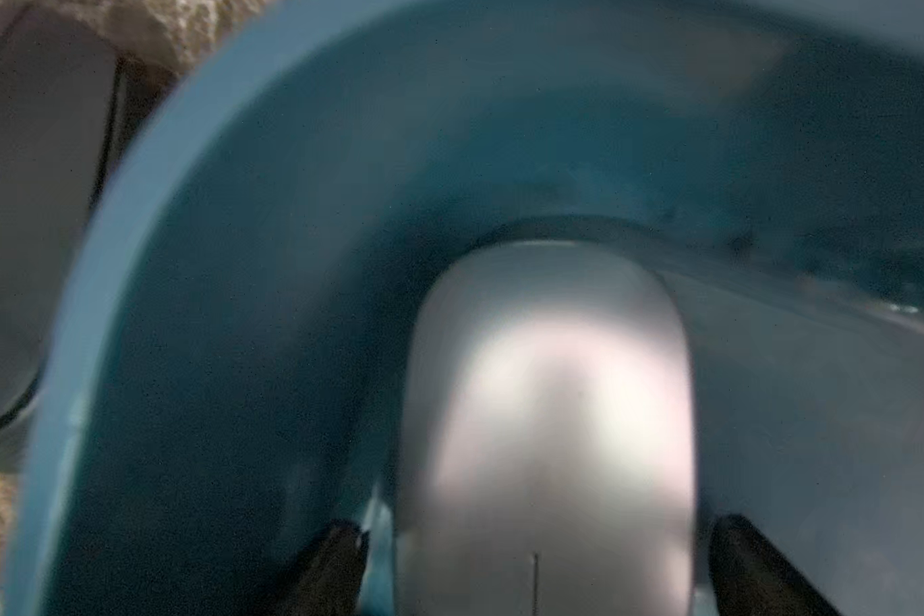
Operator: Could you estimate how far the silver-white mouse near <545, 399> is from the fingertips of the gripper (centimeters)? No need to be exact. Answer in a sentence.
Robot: The gap from the gripper tips to the silver-white mouse near <545, 399> is around 4 centimeters.
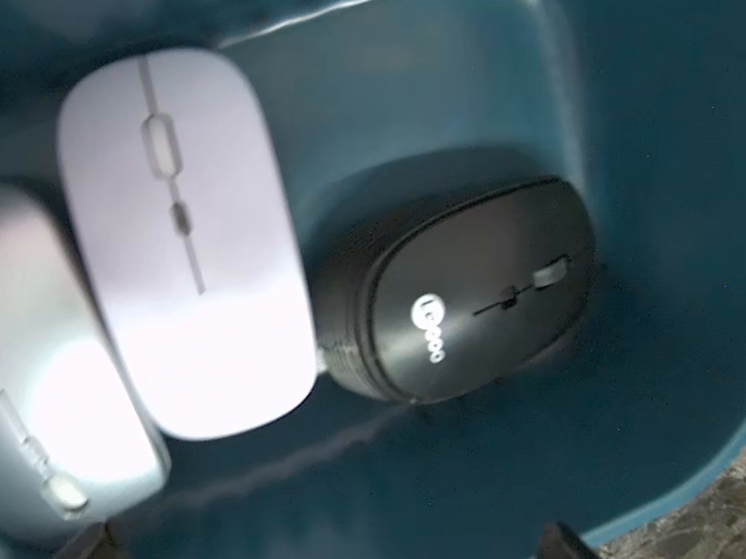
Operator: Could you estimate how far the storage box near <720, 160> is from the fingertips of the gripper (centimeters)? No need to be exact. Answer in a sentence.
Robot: The gap from the gripper tips to the storage box near <720, 160> is around 13 centimeters.
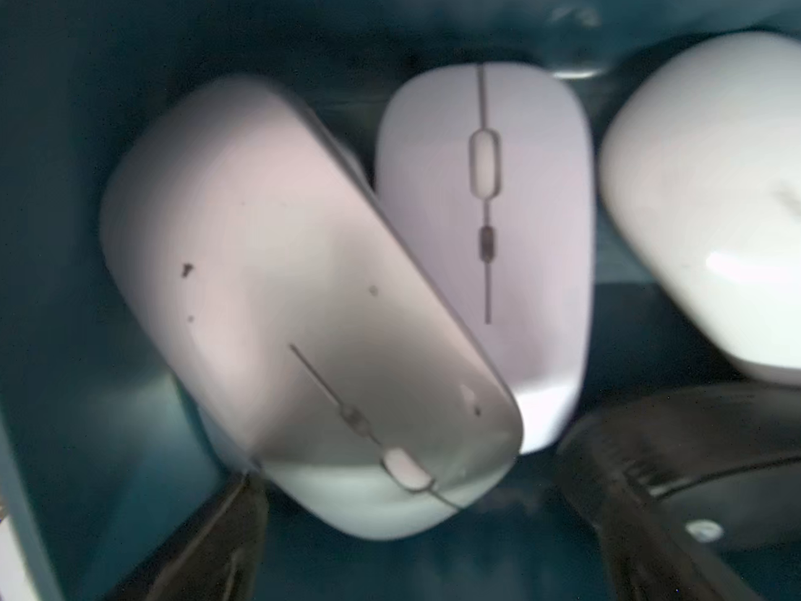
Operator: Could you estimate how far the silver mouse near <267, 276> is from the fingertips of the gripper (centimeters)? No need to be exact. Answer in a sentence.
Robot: The gap from the gripper tips to the silver mouse near <267, 276> is around 6 centimeters.
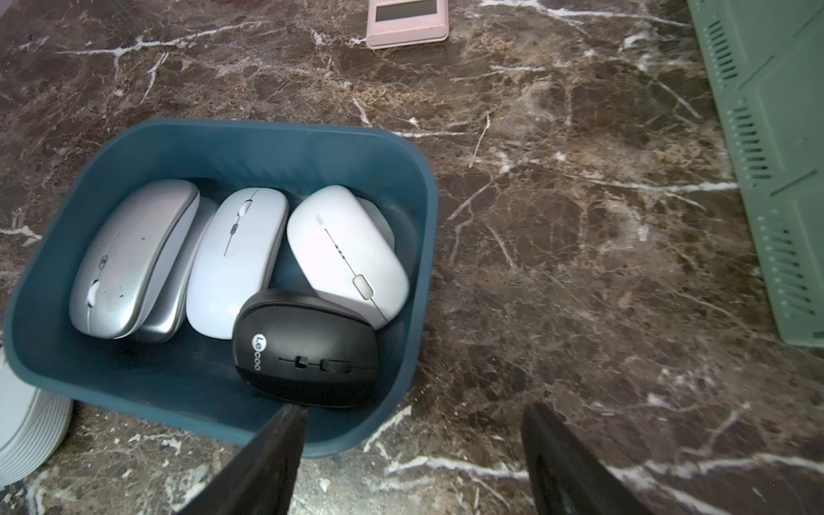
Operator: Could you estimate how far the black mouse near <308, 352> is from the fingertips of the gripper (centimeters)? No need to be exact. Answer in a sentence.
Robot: The gap from the gripper tips to the black mouse near <308, 352> is around 9 centimeters.
